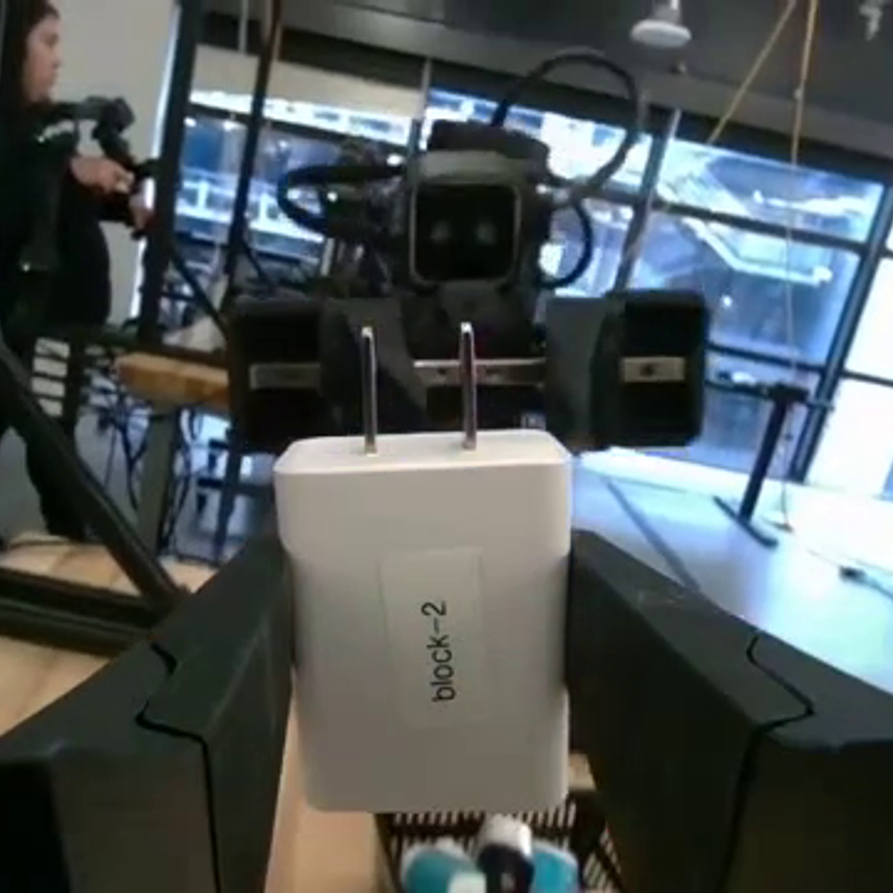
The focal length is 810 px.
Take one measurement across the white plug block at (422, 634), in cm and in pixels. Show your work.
Real size ~ 5.0 cm
Edge pixels: (422, 435), (422, 809)
Apparent size = 809 - 435 = 374 px
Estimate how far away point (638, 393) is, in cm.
30.5
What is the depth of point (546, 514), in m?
0.097
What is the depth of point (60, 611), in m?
0.637
